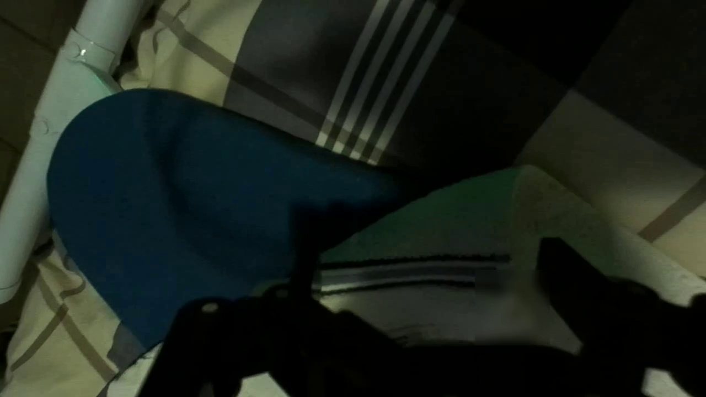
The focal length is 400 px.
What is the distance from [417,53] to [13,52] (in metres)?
1.263

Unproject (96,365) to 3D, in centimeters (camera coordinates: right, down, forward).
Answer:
(-19.6, 12.4, 30.7)

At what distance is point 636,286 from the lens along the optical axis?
117 mm

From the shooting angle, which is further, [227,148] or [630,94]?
[227,148]

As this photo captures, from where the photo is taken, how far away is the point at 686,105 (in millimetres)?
173

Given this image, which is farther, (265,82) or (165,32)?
(165,32)

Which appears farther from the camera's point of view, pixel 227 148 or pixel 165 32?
pixel 165 32

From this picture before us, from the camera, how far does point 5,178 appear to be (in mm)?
1134

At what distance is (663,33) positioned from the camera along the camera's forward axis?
0.552 feet

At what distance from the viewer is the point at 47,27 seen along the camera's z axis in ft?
3.249

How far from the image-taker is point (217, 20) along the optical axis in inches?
8.89

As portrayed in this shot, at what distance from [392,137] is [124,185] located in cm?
15.9

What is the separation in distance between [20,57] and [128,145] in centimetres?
112.2

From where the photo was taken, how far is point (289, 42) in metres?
0.210

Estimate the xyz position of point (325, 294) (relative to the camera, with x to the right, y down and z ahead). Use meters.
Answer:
(-0.012, 0.037, 0.162)

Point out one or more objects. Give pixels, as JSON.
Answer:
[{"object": "white rail", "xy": [60, 127]}, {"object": "towel", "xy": [420, 317]}]

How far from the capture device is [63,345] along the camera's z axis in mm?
321

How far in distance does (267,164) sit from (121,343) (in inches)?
6.93
